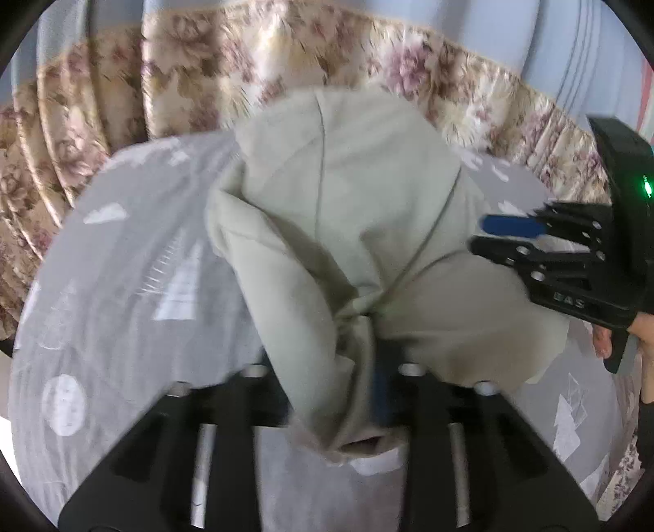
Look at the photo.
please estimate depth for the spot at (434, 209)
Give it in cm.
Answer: 16 cm
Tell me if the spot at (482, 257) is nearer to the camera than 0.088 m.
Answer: nope
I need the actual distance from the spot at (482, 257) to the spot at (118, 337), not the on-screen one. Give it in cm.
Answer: 28 cm
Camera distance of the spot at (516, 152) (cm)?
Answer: 54 cm
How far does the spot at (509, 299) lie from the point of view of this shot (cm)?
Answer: 13 cm
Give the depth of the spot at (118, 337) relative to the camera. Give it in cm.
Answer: 14 cm
